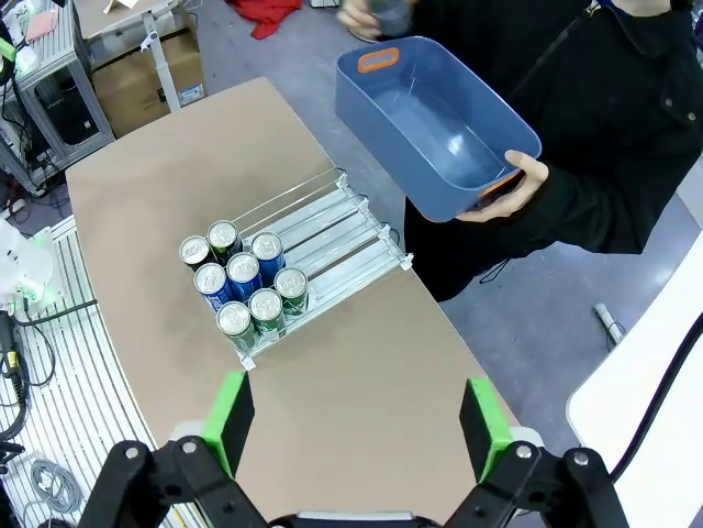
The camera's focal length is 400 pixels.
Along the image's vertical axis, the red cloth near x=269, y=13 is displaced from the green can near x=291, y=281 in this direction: up.
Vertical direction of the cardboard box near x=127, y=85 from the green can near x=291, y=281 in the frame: up
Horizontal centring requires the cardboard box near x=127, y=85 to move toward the right.
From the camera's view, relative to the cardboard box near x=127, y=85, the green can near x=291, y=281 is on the right.
